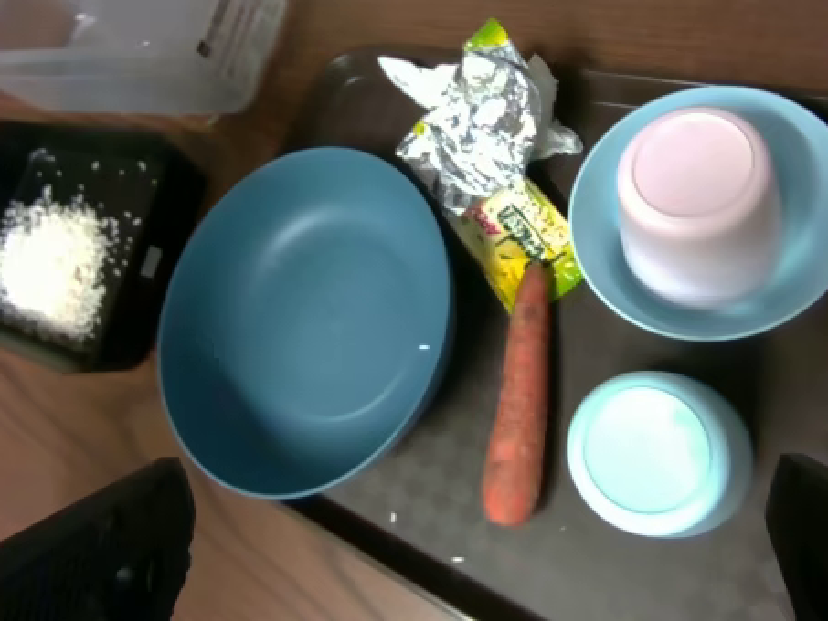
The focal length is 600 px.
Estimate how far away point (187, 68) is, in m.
0.419
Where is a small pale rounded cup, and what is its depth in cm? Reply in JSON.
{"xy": [697, 179], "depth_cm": 22.3}
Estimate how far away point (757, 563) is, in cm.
25.8
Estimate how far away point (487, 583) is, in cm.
30.2
